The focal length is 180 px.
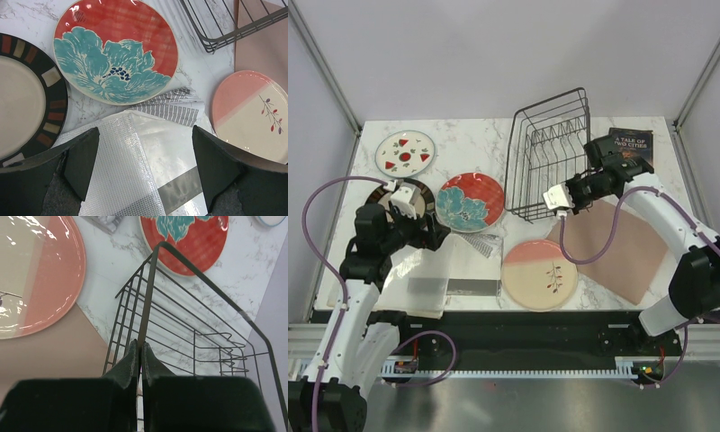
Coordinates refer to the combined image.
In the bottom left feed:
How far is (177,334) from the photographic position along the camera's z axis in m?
0.391

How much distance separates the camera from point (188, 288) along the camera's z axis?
0.383 metres

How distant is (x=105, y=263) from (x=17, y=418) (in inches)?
11.21

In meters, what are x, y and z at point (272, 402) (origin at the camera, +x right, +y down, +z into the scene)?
(0.326, 0.196, 0.439)

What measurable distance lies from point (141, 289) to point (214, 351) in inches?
10.72

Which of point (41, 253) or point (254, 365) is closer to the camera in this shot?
point (41, 253)

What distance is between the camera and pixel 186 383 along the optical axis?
0.114ft

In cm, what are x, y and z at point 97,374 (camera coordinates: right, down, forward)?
(-7.9, 8.6, 30.5)

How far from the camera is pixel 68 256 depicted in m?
0.251

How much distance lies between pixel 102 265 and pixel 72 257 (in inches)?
1.91

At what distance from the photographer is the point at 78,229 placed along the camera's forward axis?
0.247 meters

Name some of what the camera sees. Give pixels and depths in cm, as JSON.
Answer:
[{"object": "rack", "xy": [189, 329], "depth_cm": 40.2}]

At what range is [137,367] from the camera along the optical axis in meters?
0.100

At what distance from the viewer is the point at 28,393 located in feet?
0.109

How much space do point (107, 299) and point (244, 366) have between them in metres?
0.436

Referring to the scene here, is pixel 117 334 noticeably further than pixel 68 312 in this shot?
Yes

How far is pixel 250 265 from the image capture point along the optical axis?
479mm

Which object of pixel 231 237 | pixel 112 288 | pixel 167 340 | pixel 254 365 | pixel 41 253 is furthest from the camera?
pixel 254 365
